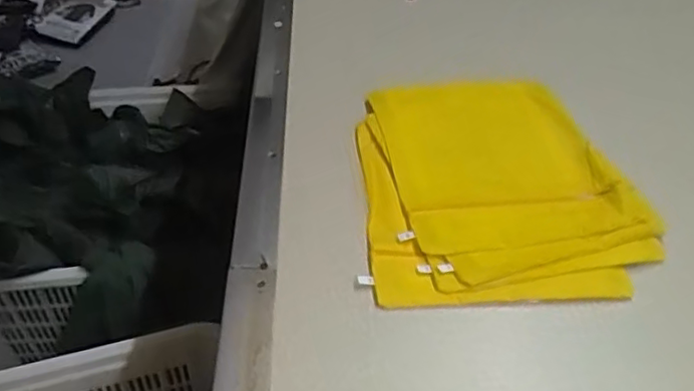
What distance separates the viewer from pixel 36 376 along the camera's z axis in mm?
996

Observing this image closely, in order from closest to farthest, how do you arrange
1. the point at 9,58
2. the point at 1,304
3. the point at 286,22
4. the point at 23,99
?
the point at 286,22 < the point at 1,304 < the point at 23,99 < the point at 9,58

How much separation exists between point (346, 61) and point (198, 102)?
604 mm

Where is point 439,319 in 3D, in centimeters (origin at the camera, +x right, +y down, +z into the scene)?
(9.1, 12.1, 62.3)

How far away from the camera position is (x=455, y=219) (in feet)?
2.297

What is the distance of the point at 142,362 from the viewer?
1.053m

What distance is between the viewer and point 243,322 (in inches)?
23.99

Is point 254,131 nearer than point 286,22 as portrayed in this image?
Yes

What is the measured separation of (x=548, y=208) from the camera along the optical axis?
2.382ft

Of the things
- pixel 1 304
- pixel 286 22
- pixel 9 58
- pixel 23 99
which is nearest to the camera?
pixel 286 22

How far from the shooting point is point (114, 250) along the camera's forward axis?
1.155 m

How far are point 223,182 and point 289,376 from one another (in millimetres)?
710

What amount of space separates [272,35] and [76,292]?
60.2 centimetres

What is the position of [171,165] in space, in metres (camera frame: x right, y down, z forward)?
(-0.345, -0.058, 1.252)

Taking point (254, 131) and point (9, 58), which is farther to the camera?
point (9, 58)

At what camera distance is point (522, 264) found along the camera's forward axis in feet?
2.190

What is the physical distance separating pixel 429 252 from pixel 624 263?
0.689 feet

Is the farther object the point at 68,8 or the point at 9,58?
the point at 68,8

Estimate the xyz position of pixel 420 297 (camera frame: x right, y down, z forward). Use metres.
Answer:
(0.074, 0.102, 0.636)

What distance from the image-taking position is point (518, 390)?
1.884 ft

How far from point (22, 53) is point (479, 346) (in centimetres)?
192.1

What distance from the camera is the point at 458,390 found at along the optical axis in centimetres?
56.9

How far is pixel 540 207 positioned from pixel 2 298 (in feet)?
3.216
